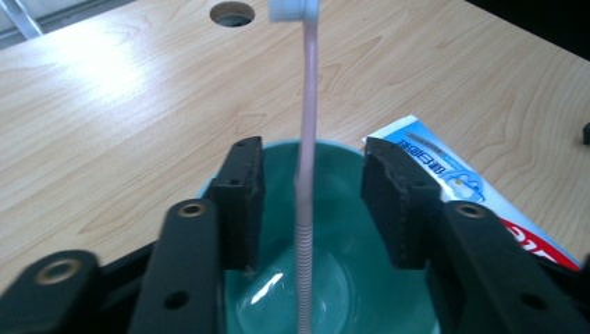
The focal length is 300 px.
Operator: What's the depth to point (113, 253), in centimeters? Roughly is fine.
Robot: Depth: 19 centimeters.
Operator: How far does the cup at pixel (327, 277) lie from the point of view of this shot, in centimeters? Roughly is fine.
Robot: That's 18 centimeters.
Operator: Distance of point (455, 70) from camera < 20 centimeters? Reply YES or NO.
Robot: NO
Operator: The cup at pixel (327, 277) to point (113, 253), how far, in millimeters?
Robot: Just about 134 millimeters.
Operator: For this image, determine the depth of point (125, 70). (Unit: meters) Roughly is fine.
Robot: That's 0.27 meters.
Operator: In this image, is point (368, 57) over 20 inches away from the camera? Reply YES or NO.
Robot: NO
